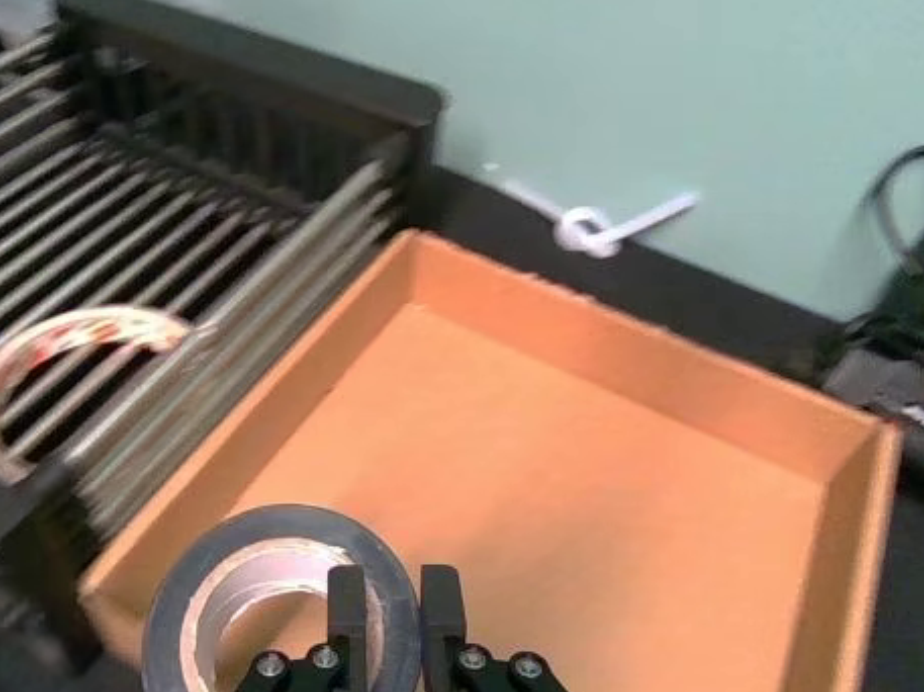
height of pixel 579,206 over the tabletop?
1.8 cm
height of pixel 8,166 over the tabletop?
2.7 cm
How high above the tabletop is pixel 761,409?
2.4 cm
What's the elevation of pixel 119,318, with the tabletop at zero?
2.3 cm
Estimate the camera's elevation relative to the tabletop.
25.4 cm
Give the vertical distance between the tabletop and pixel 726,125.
7.5 cm
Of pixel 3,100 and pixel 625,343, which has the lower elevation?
Pixel 625,343
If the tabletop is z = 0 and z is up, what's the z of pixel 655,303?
0.0 cm
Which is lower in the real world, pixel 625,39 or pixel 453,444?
Pixel 453,444
